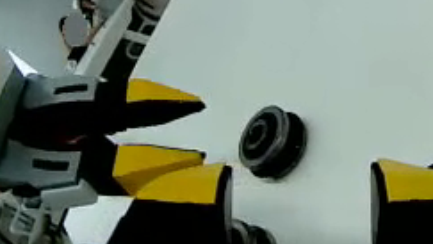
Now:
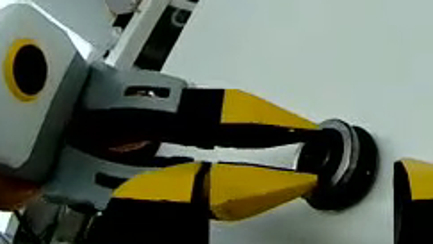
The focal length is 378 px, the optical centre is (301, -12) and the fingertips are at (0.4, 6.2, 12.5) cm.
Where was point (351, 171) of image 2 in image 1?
[281, 146]
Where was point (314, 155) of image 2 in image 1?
[253, 137]
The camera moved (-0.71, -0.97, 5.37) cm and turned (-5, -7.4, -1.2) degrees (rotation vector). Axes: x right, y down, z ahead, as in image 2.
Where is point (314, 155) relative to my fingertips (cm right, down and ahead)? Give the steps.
In image 1: (253, 137)
Lens distortion: noticeable, but triangulation still works here
Corrected for the turn = (253, 137) rotated by (5, 7.4, 1.2) degrees = (300, 98)
Disparity in y = 98 − 155 = -57 px
Pixels from centre = 98 − (-12) = 110 px
Depth = (focal length × move down − pixels from centre × move ahead) / disparity = (378 × (-0.97) − 110 × 5.37) / (-57) = (-366.66 − 590.7) / (-57) = -957.36 / (-57) = 16.8 cm
Right of the camera ≈ 0.6 cm
Down from the camera ≈ 8.0 cm
From the fingertips = (right, down, depth) − fingertips = (0.6, 8.0, 16.8) − (0.4, 6.2, 12.5) = (0.2, 1.8, 4.3) cm
Would the fingertips close on that exact spot? no
